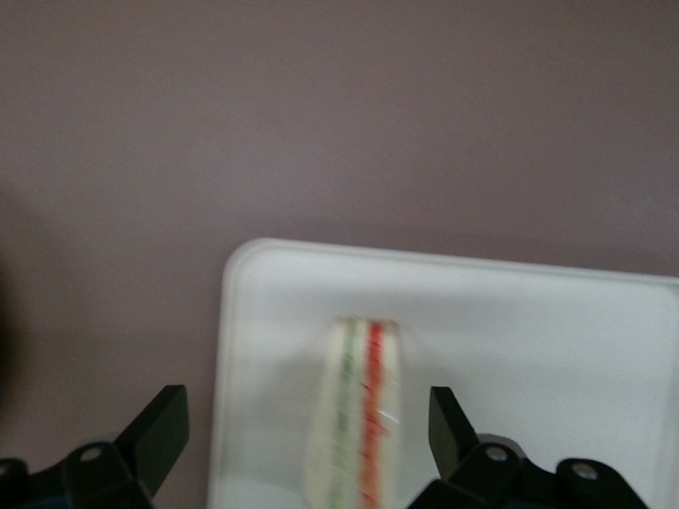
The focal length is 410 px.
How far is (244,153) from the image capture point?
31.6cm

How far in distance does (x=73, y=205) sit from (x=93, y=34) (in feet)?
0.426

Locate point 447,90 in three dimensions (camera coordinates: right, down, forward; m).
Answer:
(0.080, -0.129, 0.312)

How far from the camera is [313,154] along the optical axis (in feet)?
1.037

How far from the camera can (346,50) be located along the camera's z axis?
31.0 centimetres

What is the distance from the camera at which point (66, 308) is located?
0.324 m

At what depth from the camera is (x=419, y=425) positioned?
0.331 meters

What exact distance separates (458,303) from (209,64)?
0.266m

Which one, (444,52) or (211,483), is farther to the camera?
(211,483)

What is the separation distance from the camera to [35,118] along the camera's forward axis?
313mm

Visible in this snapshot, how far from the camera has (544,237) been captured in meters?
0.321

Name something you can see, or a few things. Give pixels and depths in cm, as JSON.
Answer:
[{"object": "sandwich", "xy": [354, 419], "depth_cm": 27.1}, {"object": "tray", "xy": [509, 350], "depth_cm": 32.6}]

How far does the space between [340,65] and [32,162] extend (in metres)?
0.248

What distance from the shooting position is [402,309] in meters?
0.323

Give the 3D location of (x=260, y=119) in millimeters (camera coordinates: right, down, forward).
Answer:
(-63, -108, 314)

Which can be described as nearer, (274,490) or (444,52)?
(444,52)

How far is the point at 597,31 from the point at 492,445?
33.7 centimetres
